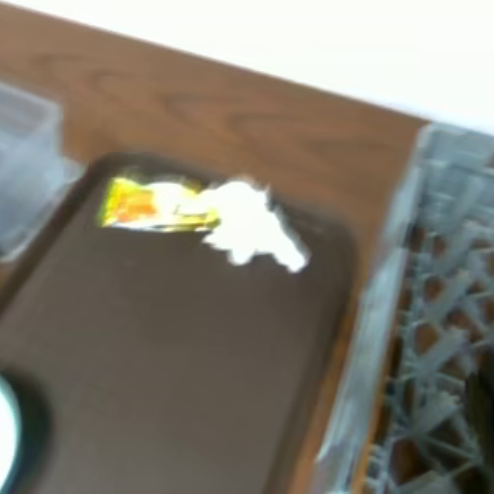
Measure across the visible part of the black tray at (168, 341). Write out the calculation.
Real size ≈ 29.0 cm
Opposite edges: (15, 298), (316, 395)
Size in the image = √((316 − 15)² + (395 − 298)²) = 316 px
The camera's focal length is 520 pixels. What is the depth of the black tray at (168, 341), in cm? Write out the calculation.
Depth = focal length × real size / size in the image = 520 × 29.0 / 316 = 47.7 cm
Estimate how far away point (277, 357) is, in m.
0.456
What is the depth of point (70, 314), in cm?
48.0
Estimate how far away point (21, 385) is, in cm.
43.9
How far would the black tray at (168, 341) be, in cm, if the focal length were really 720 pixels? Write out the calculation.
Depth = focal length × real size / size in the image = 720 × 29.0 / 316 = 66.1 cm
